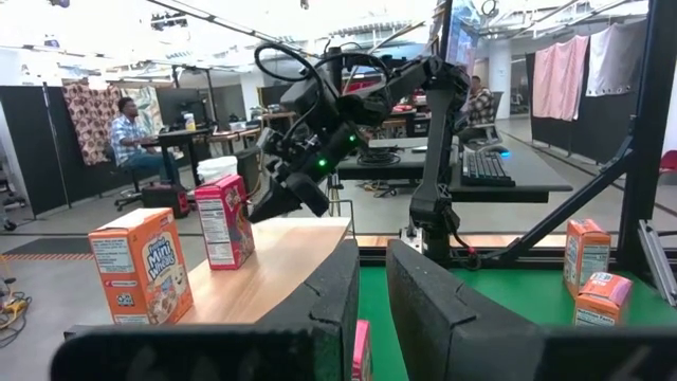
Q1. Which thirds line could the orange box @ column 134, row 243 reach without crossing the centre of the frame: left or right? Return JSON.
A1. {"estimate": "left"}

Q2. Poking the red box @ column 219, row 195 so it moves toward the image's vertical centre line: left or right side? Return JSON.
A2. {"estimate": "left"}

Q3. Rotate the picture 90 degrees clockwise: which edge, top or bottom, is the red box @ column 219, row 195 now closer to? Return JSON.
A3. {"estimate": "top"}

